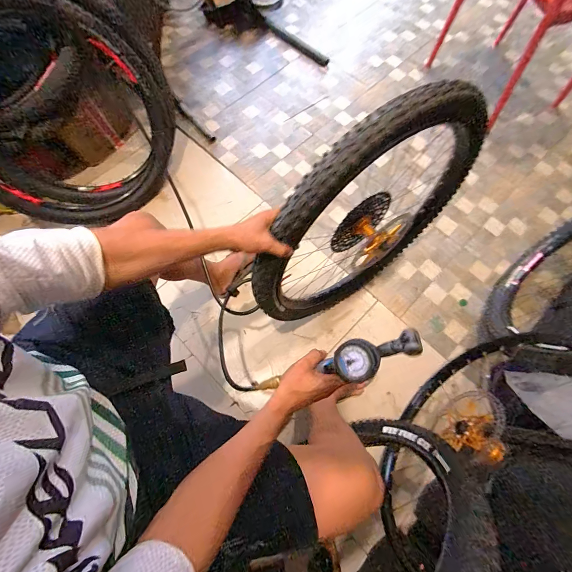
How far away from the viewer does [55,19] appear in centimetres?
88.3

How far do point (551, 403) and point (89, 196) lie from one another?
1.578m

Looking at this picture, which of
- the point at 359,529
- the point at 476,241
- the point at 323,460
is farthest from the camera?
the point at 476,241

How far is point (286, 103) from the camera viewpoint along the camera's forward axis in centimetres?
140.4

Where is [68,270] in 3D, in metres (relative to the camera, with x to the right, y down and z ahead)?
(-0.248, -0.018, 0.338)

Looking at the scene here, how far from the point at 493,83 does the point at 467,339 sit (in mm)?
1434

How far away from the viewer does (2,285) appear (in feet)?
0.894

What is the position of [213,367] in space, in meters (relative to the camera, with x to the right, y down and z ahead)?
(-0.250, 0.279, 1.022)

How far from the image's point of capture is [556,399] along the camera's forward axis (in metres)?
0.655

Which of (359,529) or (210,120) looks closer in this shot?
(359,529)

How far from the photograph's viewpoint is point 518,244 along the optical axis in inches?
45.82

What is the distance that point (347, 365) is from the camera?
1.468 feet

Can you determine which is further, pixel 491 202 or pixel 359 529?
pixel 491 202

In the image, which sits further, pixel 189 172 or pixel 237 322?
pixel 189 172

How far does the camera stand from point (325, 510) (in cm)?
44.7

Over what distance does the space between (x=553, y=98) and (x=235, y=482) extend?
2.062 metres

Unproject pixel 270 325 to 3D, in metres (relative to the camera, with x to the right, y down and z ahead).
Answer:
(-0.054, 0.140, 1.061)

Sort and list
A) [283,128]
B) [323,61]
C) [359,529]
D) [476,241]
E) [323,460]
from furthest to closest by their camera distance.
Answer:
1. [323,61]
2. [283,128]
3. [476,241]
4. [359,529]
5. [323,460]

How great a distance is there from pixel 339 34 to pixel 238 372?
1.774 m

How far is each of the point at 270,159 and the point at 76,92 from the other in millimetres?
749

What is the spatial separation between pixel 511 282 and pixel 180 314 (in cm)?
117.0

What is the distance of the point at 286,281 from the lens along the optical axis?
728mm

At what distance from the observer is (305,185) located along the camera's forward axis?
0.491 m
